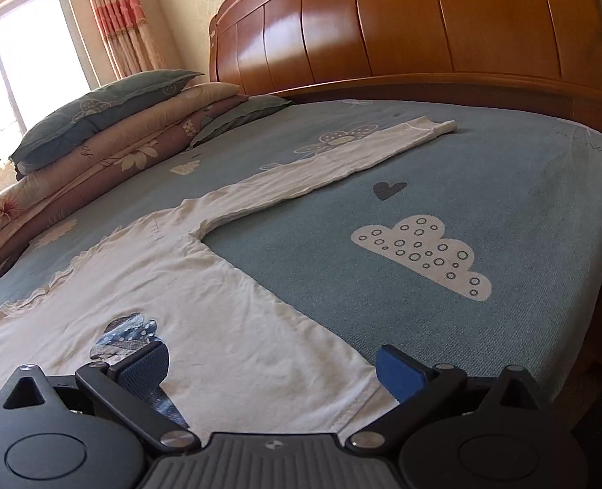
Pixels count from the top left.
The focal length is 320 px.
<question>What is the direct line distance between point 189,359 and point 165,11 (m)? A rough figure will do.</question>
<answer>Somewhere around 2.80 m.</answer>
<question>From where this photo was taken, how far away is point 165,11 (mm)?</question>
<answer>The depth is 1927 mm.</answer>
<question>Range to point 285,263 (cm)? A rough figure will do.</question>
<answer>Looks like 27 cm.</answer>
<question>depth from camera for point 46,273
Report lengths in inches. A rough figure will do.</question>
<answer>Around 18 in.</answer>
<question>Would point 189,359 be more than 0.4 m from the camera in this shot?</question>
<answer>No</answer>
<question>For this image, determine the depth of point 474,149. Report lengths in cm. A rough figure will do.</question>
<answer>Roughly 37 cm from the viewpoint.</answer>
